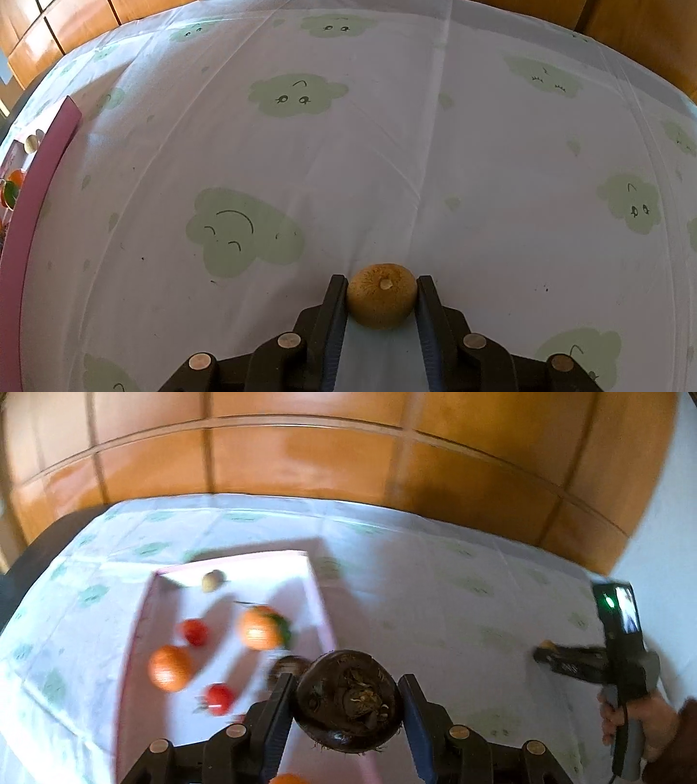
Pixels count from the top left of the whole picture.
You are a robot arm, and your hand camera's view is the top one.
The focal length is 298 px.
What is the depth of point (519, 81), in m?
0.19
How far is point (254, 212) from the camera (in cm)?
13.8
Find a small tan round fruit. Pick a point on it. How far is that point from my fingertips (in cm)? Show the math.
Where the fingertips would meet: pixel (383, 287), depth ≈ 12.9 cm
Small tan round fruit: pixel (381, 300), depth ≈ 10.2 cm
Ahead = object depth - fingertip depth = 10.2 - 12.9 = -2.7 cm
Right of the fingertips ≈ -0.1 cm
Down from the fingertips ≈ -0.3 cm
Total distance = √(ahead² + right² + down²) = √((-2.7)² + (-0.1)² + (-0.3)²) = 2.7 cm
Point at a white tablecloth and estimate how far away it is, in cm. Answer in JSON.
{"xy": [435, 137], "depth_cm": 16.1}
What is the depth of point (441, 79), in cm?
18.6
